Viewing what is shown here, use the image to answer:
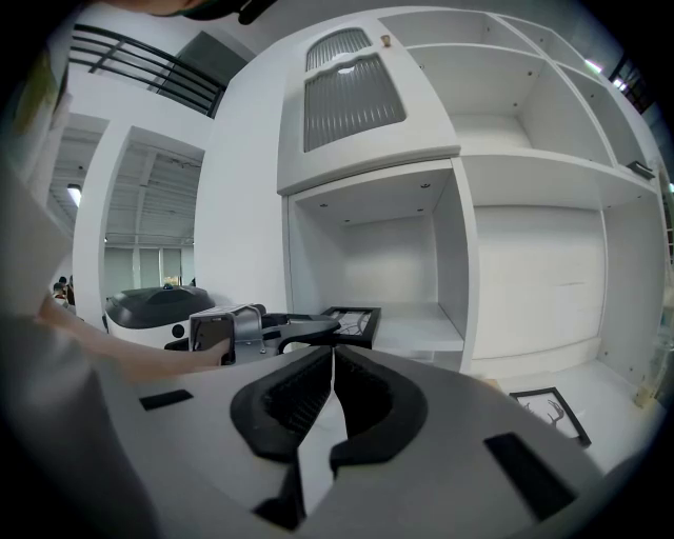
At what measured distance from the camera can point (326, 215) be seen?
36.9cm

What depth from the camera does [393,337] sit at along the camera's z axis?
0.724 feet

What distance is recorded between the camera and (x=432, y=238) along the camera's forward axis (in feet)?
1.276

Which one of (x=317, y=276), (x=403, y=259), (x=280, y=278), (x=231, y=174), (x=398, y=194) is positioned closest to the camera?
(x=398, y=194)

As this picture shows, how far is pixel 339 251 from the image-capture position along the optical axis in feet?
1.505

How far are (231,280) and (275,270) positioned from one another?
392 mm

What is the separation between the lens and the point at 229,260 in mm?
820

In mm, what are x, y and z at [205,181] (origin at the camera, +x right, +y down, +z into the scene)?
(-1100, -721, 1026)

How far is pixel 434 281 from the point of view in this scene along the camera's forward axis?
0.392 meters

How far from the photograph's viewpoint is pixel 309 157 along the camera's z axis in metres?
0.244

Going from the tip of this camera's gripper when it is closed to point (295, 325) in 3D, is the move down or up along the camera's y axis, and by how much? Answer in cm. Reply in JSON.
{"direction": "down", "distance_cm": 2.4}

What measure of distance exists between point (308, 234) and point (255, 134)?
0.917 metres

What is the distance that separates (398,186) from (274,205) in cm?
56.0

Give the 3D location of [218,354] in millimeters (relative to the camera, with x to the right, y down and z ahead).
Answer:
(-128, 95, 137)

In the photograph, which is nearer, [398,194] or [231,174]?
[398,194]

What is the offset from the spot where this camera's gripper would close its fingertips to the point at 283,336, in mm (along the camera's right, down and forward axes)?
(-59, 35, 80)

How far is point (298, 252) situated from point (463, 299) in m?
0.281

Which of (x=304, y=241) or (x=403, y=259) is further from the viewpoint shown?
(x=403, y=259)

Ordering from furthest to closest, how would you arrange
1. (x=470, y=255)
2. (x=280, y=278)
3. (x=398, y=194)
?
1. (x=280, y=278)
2. (x=398, y=194)
3. (x=470, y=255)

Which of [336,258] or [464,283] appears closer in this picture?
[464,283]

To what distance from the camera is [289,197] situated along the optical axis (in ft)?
0.939

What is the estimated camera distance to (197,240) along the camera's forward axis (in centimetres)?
107.6

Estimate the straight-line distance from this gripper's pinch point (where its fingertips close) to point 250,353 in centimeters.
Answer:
8.8

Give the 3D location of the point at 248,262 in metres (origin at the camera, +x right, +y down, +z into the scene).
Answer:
(-0.439, -0.021, 0.733)

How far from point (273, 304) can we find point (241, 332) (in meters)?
0.553

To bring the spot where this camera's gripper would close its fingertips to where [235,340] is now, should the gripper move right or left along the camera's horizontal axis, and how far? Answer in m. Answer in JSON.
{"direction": "left", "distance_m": 0.097}

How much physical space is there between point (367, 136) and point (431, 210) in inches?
9.53
